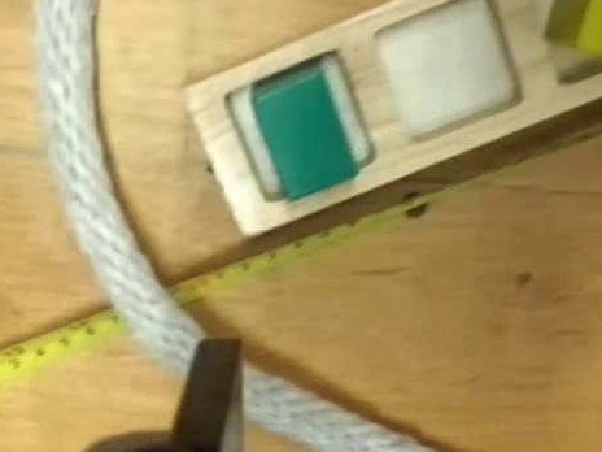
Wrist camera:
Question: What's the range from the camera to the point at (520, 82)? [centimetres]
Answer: 30.3 centimetres.

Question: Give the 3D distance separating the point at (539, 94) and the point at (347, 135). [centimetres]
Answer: My estimate is 6.8 centimetres.

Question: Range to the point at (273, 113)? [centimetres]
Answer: About 27.9 centimetres.

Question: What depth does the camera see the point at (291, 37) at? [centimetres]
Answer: The depth is 30.7 centimetres.

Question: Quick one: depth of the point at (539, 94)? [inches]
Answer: The point at (539, 94) sits about 11.9 inches away.

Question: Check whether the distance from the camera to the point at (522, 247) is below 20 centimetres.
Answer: no

